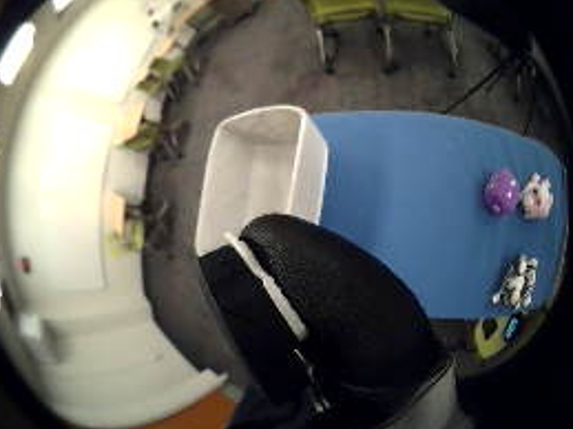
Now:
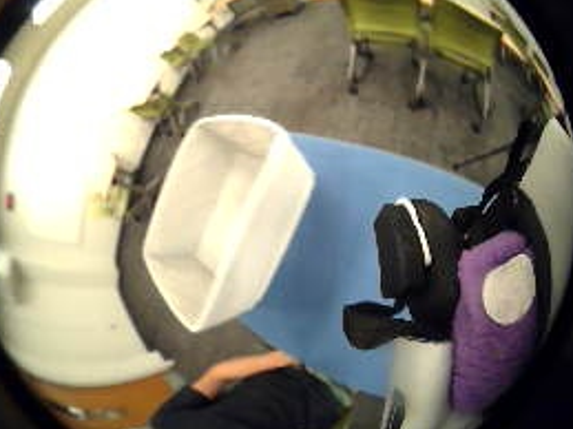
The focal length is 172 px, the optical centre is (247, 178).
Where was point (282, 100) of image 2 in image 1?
[267, 97]
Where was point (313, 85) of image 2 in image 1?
[291, 75]
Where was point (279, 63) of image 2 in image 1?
[253, 64]
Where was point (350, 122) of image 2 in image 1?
[335, 100]
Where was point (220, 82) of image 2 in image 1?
[201, 98]
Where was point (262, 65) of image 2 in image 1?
[237, 70]
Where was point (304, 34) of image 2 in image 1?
[267, 31]
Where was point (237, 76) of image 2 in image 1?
[217, 86]
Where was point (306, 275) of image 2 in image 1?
[344, 228]
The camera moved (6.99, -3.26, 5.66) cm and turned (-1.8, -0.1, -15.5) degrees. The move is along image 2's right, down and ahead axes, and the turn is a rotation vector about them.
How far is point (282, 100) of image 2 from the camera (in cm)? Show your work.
Same point in image 1: (267, 97)
Lens distortion: too large to triangulate
Depth ≈ 137.2 cm
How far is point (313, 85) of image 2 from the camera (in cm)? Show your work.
Same point in image 1: (291, 75)
Lens distortion: too large to triangulate
Depth ≈ 128.9 cm
